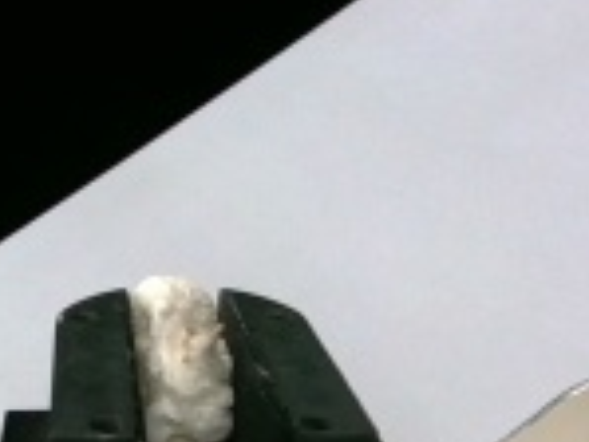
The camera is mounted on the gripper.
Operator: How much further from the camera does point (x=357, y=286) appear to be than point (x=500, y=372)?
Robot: 2.3 in
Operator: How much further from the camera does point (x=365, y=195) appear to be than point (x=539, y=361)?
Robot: 4.3 in
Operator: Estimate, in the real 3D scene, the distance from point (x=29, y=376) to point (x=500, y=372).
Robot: 8.0 in
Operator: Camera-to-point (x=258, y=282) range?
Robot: 14.3 in
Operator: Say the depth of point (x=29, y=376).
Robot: 14.7 in
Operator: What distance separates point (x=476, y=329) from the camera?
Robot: 11.7 in
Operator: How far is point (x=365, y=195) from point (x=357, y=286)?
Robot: 2.4 in
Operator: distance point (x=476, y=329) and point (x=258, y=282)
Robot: 3.9 in
